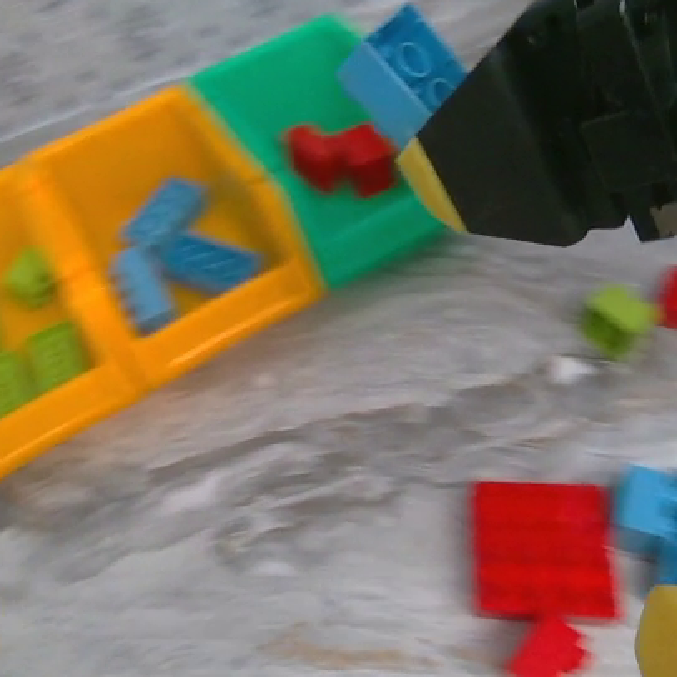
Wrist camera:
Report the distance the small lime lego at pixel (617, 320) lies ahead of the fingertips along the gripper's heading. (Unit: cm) 26.3 centimeters
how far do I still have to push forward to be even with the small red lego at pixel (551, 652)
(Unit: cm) 13.0 centimeters
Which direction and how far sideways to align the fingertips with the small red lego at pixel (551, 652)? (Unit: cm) Right: 10.2 centimeters
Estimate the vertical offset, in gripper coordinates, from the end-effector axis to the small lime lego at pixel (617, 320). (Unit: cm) Down: 5.1 centimeters
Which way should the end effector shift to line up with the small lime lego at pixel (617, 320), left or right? Right
